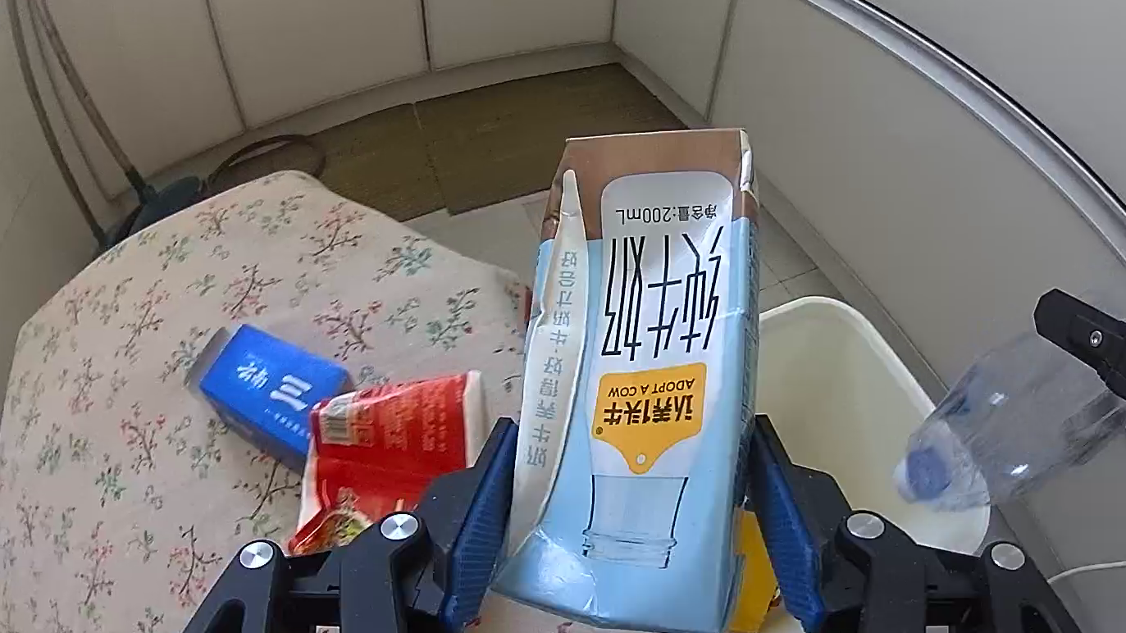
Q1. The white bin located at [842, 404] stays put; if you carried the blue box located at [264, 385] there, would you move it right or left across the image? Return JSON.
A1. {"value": "right"}

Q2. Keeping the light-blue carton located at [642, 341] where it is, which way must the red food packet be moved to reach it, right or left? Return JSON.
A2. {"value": "right"}

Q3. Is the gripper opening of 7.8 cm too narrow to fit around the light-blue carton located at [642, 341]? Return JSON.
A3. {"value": false}

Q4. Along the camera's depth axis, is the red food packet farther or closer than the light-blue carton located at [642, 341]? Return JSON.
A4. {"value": "farther"}

